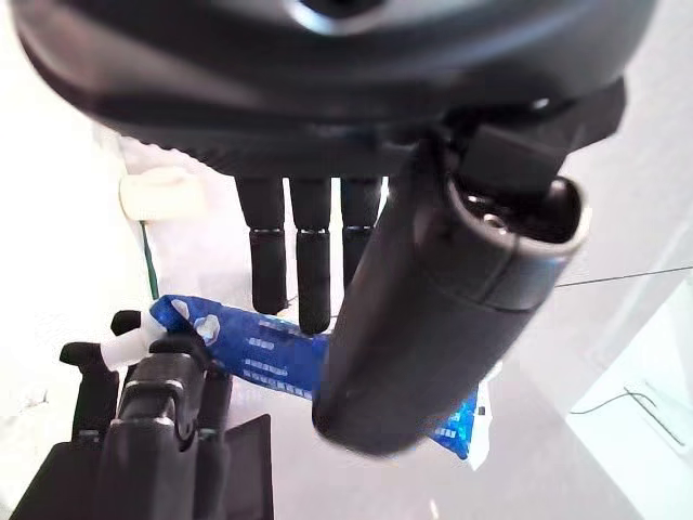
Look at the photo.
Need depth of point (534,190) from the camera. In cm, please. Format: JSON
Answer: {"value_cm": 5.0}
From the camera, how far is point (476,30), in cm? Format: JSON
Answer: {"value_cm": 3.7}
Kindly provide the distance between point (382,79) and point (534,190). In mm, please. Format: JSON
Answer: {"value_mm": 29}
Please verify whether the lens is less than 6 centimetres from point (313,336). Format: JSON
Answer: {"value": false}
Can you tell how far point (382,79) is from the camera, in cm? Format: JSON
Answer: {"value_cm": 4.2}
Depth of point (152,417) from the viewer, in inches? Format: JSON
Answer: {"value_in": 4.4}
